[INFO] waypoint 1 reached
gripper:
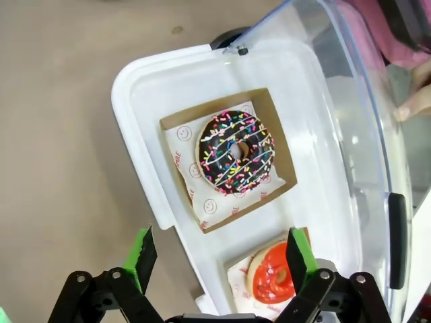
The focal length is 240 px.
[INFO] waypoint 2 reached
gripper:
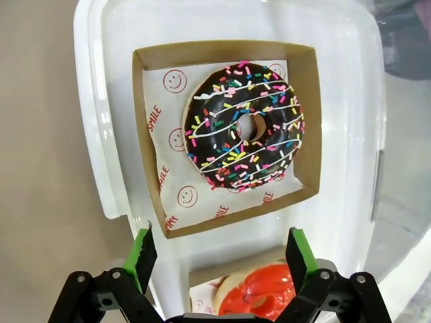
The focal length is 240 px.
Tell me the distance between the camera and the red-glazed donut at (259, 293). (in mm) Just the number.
211

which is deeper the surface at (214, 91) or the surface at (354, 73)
surface at (354, 73)

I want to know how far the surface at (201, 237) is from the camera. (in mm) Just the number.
212

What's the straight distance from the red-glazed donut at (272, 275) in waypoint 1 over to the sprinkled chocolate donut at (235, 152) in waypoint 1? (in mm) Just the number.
166

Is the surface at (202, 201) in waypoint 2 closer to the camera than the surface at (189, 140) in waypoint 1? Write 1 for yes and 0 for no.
1

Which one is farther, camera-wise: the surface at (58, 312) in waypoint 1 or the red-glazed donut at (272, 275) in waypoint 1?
red-glazed donut at (272, 275) in waypoint 1

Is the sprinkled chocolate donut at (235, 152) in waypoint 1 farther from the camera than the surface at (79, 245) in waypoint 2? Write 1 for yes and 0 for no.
1

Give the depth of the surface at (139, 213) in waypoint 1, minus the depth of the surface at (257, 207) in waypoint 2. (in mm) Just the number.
65

